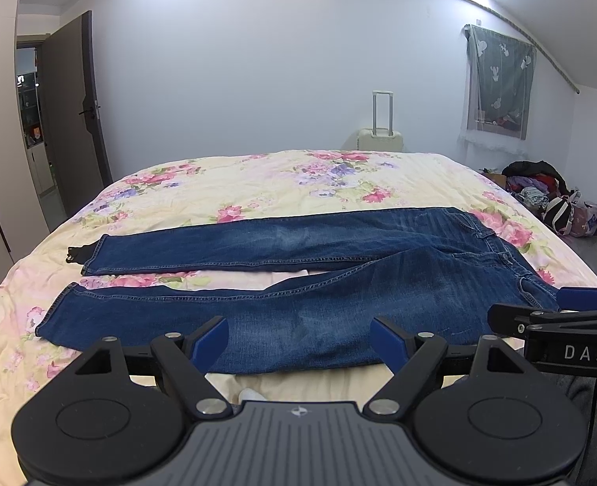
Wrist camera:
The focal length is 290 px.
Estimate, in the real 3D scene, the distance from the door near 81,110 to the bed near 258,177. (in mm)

2119 mm

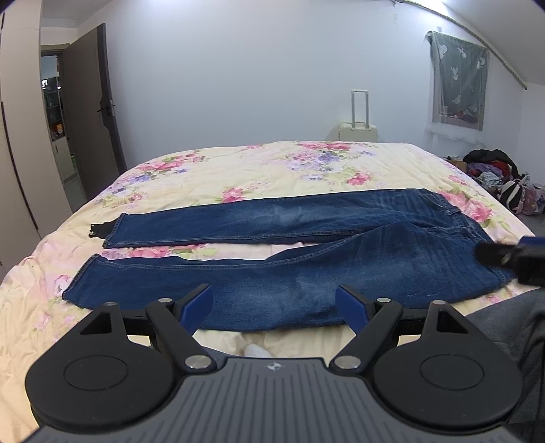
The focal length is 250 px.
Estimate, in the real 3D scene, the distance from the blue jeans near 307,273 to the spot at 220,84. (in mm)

2202 mm

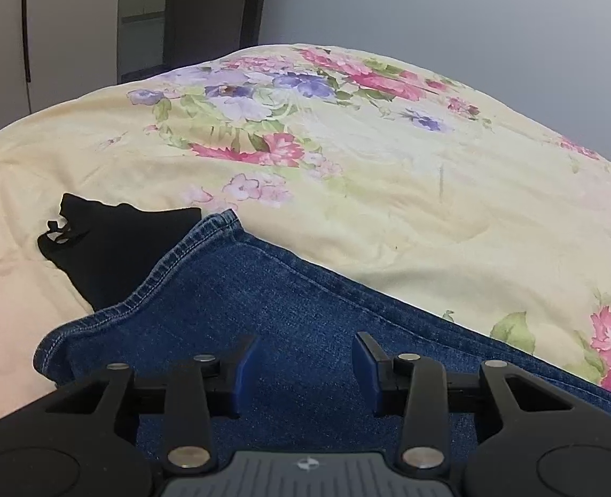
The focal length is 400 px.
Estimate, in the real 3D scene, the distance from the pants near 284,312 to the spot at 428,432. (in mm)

186 mm

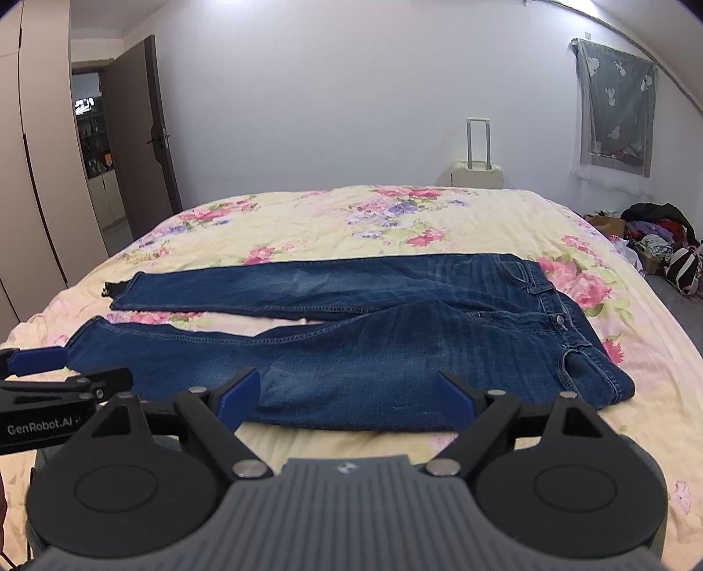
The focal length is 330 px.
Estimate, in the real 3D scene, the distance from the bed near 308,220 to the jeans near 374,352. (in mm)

661 mm

